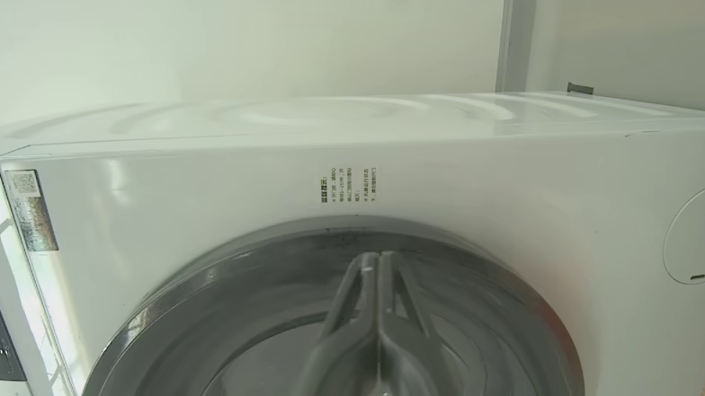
| depth reading for the spot at pixel 624,11 | 70.8 centimeters |
| depth of the spot at pixel 687,103 | 57.0 centimeters |
| measured depth of the spot at pixel 648,160 | 40.5 centimeters |
